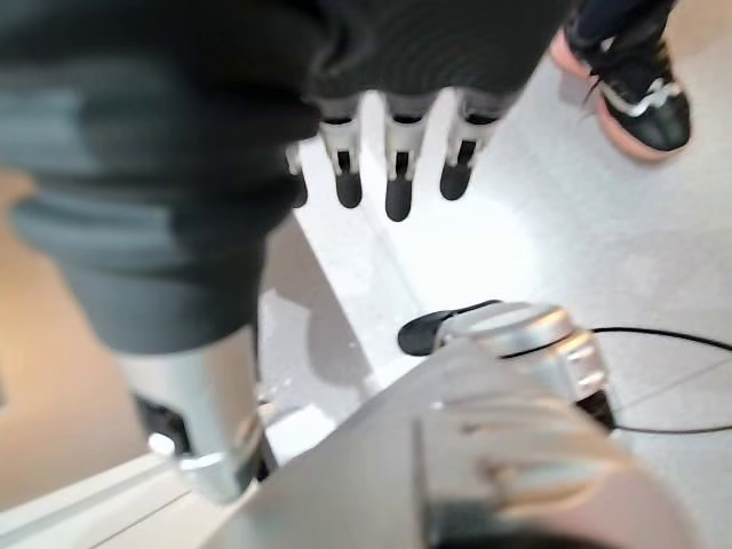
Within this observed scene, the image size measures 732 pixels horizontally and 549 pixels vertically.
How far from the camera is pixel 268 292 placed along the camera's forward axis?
0.77m

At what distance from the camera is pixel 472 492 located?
0.11 metres

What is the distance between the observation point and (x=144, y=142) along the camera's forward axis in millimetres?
46

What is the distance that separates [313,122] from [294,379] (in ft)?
2.30

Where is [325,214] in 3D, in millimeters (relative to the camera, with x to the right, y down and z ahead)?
(-48, -159, 736)

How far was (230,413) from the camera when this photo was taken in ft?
0.26

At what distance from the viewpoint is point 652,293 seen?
0.54 m

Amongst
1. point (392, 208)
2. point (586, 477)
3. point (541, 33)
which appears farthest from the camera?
point (392, 208)

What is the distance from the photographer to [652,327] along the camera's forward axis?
532mm

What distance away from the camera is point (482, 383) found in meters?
0.17

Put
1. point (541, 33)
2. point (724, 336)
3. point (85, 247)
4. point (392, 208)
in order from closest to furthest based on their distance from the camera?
point (85, 247)
point (541, 33)
point (392, 208)
point (724, 336)

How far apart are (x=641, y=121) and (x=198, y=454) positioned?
2.230 ft

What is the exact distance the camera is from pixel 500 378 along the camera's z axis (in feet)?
0.59

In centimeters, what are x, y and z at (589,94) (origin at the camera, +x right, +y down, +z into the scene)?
(38.8, -31.9, 58.2)

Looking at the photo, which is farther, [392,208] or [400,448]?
[392,208]

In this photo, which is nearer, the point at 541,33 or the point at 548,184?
the point at 541,33

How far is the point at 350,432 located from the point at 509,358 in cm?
15.8

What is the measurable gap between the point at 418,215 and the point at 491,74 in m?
0.60

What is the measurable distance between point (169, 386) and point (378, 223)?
2.124 ft

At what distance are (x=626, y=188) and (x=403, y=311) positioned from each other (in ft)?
1.30

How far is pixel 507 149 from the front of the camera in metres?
0.62

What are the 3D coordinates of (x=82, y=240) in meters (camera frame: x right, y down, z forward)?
(-0.038, -0.007, 0.052)

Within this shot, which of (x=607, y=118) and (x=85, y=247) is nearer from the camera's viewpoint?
(x=85, y=247)
